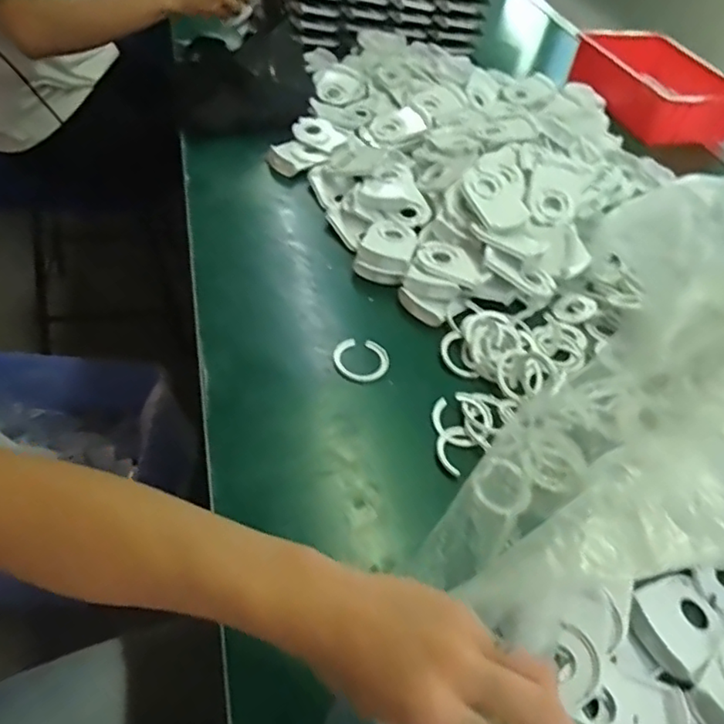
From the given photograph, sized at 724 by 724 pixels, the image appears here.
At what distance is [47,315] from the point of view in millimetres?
1561

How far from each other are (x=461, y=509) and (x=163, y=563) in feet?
0.712

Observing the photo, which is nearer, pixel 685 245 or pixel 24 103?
pixel 685 245

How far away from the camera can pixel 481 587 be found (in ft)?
1.282

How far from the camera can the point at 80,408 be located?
1277 mm

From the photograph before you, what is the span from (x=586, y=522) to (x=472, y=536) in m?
0.079

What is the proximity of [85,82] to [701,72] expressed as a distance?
1226 millimetres

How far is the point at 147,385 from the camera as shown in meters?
1.308

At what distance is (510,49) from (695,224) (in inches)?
54.42

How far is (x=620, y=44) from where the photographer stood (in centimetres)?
121.0

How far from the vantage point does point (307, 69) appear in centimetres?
98.1

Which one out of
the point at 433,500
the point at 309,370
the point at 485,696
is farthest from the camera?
the point at 309,370

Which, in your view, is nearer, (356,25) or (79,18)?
(79,18)

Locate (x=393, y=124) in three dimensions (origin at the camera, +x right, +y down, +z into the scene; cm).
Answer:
(4.5, -34.3, 85.4)

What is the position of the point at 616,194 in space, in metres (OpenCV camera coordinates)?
(0.332, -0.219, 0.772)

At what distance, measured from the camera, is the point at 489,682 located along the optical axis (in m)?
0.262

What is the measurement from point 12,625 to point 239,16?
44.34 inches

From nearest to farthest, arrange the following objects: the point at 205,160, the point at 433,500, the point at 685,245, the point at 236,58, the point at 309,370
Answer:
1. the point at 433,500
2. the point at 309,370
3. the point at 685,245
4. the point at 205,160
5. the point at 236,58

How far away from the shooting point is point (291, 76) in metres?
0.982

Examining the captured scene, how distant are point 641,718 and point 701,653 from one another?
6.7 cm

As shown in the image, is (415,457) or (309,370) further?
(309,370)

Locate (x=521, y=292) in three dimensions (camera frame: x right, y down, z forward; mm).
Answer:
(175, -76, 647)

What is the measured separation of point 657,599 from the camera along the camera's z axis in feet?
1.416
